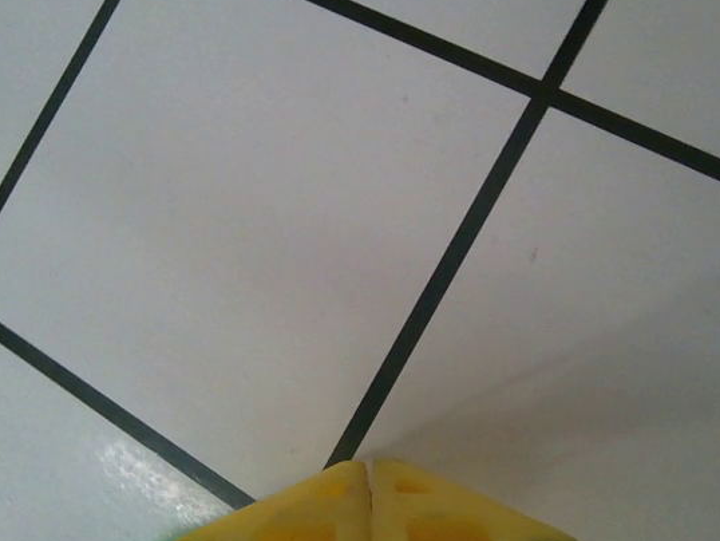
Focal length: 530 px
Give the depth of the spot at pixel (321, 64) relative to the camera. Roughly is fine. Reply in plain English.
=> Roughly 0.11 m from the viewpoint.
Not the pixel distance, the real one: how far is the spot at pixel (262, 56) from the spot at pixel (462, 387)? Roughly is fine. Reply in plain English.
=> The distance is about 0.08 m.
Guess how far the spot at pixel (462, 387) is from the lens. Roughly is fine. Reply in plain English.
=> Around 0.10 m.
